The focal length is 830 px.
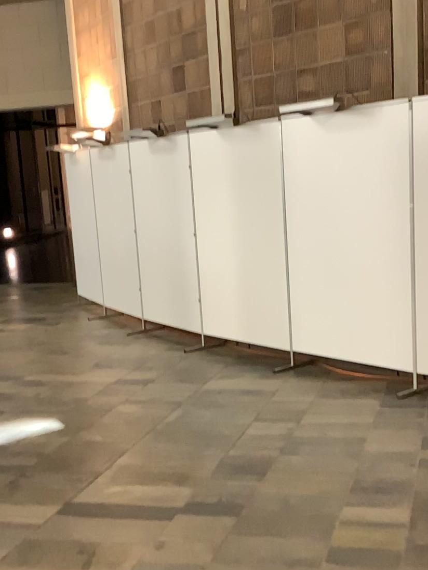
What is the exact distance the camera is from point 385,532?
11.4 ft

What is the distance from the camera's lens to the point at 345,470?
13.9ft

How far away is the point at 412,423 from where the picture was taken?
16.0 ft

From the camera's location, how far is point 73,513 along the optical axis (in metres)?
3.93

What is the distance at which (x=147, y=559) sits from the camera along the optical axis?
11.1 ft
